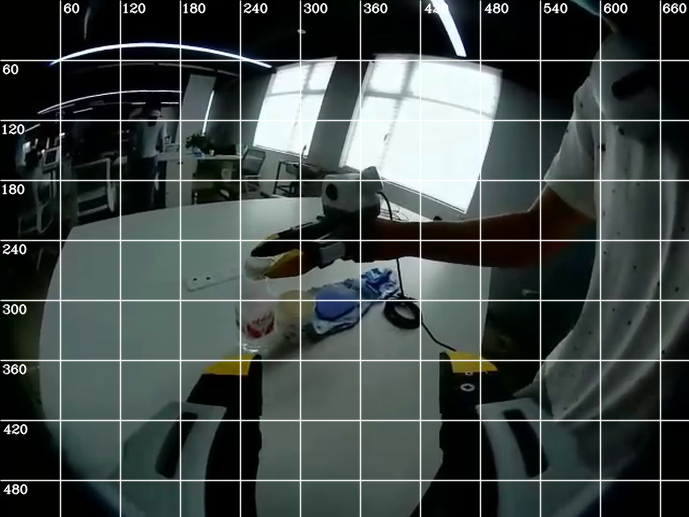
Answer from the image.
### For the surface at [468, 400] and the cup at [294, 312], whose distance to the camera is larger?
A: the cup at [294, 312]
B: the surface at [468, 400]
A

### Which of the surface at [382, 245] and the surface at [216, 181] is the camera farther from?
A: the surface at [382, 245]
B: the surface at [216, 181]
B

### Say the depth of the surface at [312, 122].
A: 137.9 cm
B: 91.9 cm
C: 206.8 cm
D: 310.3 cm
D

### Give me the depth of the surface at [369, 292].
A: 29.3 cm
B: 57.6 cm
B

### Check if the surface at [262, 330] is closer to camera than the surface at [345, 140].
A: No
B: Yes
B

